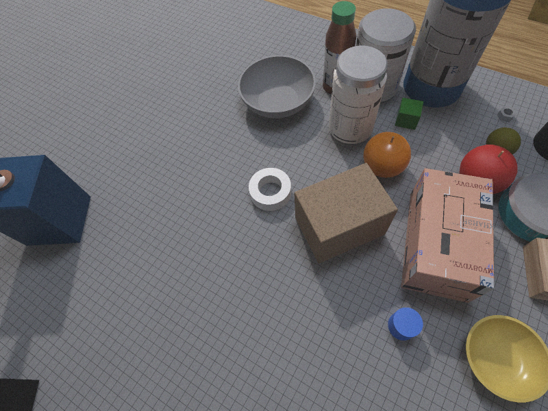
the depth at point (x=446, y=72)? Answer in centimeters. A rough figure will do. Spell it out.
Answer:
Forty-nine centimetres
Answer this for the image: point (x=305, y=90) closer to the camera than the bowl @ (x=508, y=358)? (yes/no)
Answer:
No
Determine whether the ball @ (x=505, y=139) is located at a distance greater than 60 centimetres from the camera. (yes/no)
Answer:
No
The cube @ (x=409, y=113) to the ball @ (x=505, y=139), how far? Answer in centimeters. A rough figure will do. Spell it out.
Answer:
Twelve centimetres
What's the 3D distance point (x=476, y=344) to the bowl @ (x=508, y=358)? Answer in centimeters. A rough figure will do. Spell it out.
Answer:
Three centimetres
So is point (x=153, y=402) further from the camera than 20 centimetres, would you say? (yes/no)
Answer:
Yes
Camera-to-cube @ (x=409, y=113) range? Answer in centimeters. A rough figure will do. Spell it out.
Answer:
Fifty centimetres
